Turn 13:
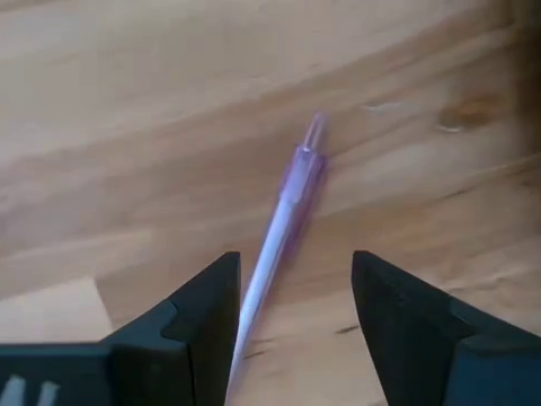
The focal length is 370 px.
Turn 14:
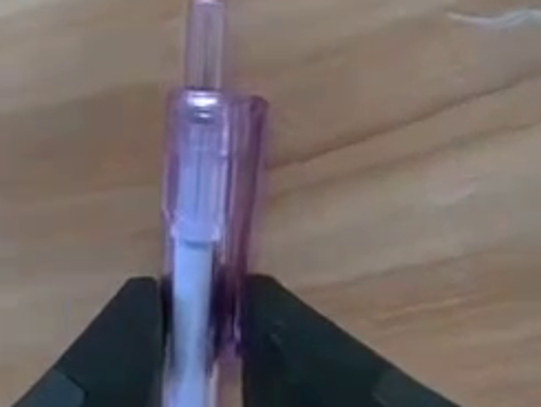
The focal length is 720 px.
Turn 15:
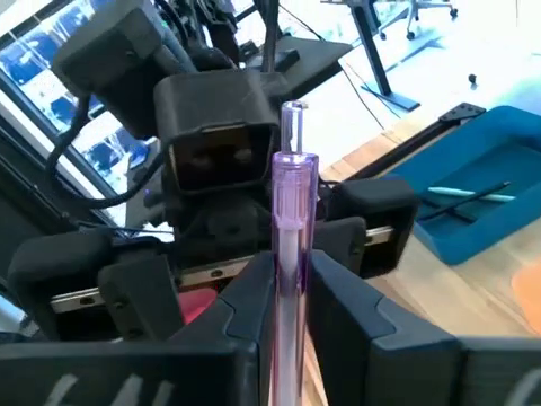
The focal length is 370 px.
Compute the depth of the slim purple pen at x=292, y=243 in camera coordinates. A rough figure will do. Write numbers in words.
four inches

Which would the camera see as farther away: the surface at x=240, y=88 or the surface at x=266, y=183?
the surface at x=266, y=183

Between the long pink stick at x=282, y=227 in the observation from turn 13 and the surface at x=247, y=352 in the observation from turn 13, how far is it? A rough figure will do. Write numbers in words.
two inches

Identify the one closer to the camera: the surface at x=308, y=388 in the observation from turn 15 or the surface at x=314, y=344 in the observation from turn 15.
the surface at x=314, y=344 in the observation from turn 15

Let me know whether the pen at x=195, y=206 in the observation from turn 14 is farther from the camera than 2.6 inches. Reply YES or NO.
YES

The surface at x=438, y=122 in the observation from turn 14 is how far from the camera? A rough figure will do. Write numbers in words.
four inches

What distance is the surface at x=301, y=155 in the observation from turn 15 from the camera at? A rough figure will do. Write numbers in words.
four inches

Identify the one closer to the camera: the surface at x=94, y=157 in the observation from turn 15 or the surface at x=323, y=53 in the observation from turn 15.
the surface at x=323, y=53 in the observation from turn 15

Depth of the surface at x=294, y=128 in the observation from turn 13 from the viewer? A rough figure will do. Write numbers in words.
five inches

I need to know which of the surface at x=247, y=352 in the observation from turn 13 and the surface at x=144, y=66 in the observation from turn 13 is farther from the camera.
the surface at x=247, y=352 in the observation from turn 13

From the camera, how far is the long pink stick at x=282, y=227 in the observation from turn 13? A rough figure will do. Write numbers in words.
six inches

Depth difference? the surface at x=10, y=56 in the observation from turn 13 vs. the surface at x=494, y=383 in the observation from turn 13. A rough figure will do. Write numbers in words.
three inches

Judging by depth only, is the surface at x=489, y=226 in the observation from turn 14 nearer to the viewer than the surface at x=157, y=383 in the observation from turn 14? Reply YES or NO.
NO

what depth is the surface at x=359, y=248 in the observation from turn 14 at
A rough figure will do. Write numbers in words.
four inches

